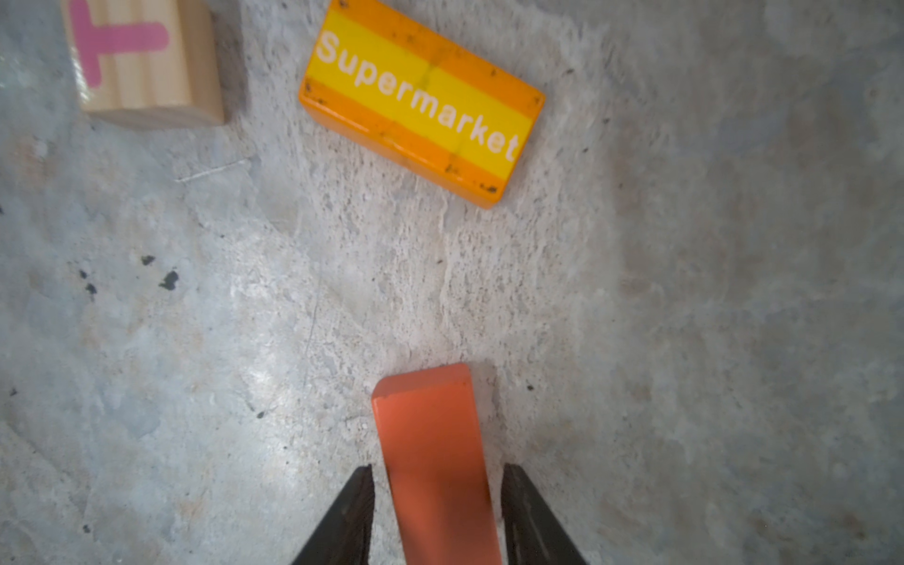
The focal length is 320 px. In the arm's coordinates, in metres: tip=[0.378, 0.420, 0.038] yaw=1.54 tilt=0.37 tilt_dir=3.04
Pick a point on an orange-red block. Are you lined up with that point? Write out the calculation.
Orange-red block: at (431, 440)
Where the gripper would land: (431, 487)
Error right in the image: about 0.000 m
Error up in the image: about 0.014 m
Image right, in the arm's axes = (cos(yaw), sin(yaw)) = (cos(1.54), sin(1.54)) = (0.031, 1.000)
Image up, in the arm's axes = (-sin(yaw), cos(yaw)) = (-1.000, 0.031)
Move = error right * image right + error up * image up = 0.000 * (0.031, 1.000) + 0.014 * (-1.000, 0.031) = (-0.014, 0.000) m
Target = tip + move = (0.378, 0.420) + (-0.014, 0.000) = (0.364, 0.420) m
Distance to move = sqrt((-0.014)^2 + 0.000^2) = 0.014 m
Lined up (within 0.02 m)? 0.014 < 0.02, so yes
